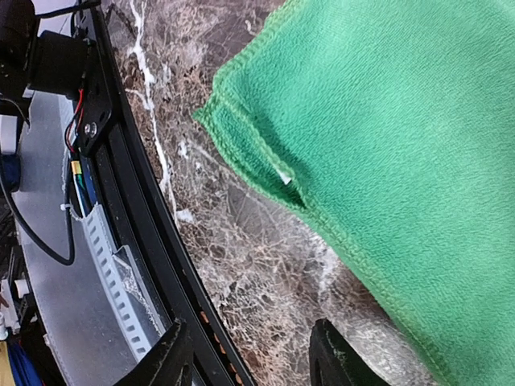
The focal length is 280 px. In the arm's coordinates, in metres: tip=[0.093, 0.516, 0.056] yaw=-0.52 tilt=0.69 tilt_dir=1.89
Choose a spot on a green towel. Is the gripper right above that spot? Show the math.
Green towel: at (364, 112)
Spot straight below the gripper: (296, 297)
Offset right in the picture ≈ 0.036 m
Offset up in the picture ≈ 0.082 m
Picture right, in the arm's axes = (cos(yaw), sin(yaw)) = (cos(-0.52), sin(-0.52)) = (0.868, -0.497)
Picture up, in the arm's axes = (-sin(yaw), cos(yaw)) = (0.497, 0.868)
Move = offset right × picture right + offset up × picture up = 0.036 × (0.868, -0.497) + 0.082 × (0.497, 0.868) = (0.072, 0.053) m
Goal = tip + move = (0.093, 0.516) + (0.072, 0.053) = (0.165, 0.569) m
Distance to move = √(0.072² + 0.053²) = 0.089 m
Lined up (within 0.02 m)? 0.089 ≥ 0.02, so no
